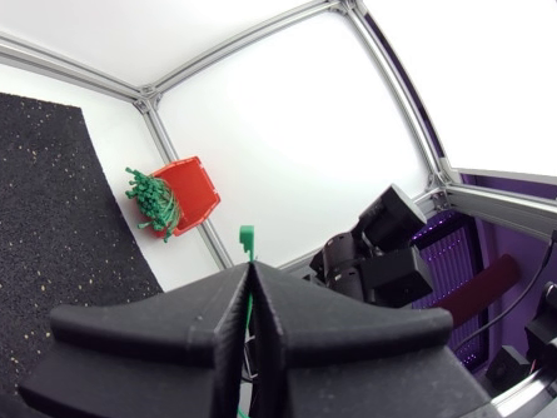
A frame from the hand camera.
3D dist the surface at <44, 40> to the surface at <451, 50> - 88.1 cm.
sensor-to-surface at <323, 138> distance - 84.1 cm.
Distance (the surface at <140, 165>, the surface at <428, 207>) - 86.6 cm.
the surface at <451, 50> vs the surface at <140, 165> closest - The surface at <451, 50>.
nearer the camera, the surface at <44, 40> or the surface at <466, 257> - The surface at <44, 40>.
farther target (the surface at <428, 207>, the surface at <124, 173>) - The surface at <428, 207>.
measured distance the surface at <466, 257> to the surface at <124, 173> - 320.1 cm.
